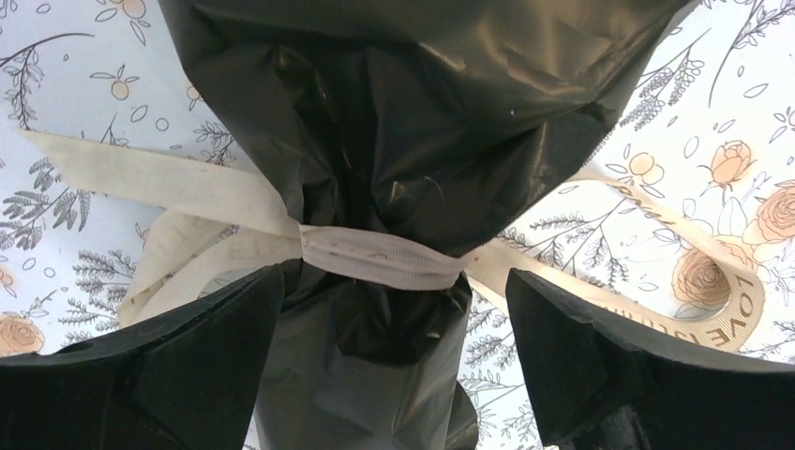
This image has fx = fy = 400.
Input: How far forward must the end effector still travel before its fingertips draw even with the cream printed ribbon at (211, 196)?
Output: 2.2 in
Input: Sideways distance, fingertips to the black paper at (415, 112)?
Output: right: 0.3 in
Input: How far should I advance the hand so its fingertips are level with the wrapping paper at (95, 84)?
Output: 3.4 in
Input: Which way is the wrapping paper at (95, 84) from the gripper, left or right?
Output: left
Input: Should you shift left or right to be lined up with the cream printed ribbon at (211, 196)?
Output: left
Input: what is distance of the black paper at (415, 112) to the camera
Output: 4.5 in
